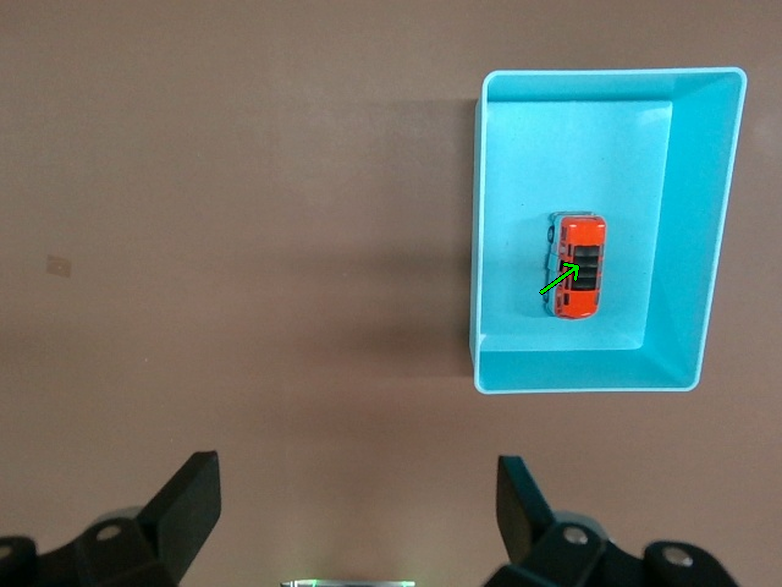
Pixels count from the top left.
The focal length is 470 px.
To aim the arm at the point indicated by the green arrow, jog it 21 centimeters to the right and 5 centimeters up.
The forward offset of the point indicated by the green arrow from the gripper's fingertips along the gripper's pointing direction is 36 centimeters.
